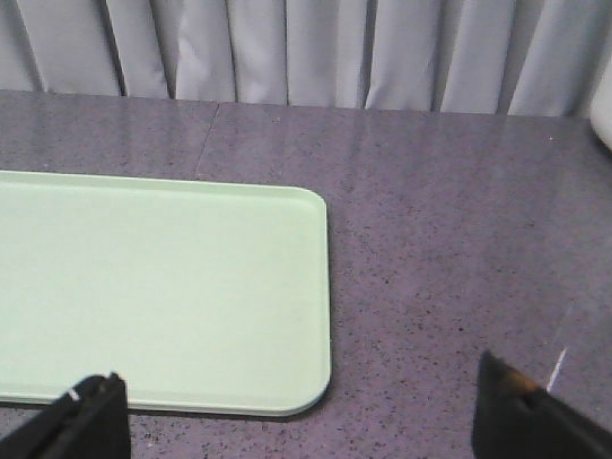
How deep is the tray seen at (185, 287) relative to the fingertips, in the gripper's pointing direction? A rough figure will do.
Approximately 30 cm
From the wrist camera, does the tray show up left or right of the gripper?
Left
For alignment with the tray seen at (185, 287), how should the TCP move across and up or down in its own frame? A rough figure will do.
8 cm left and 10 cm down
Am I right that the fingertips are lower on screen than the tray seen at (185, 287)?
Yes
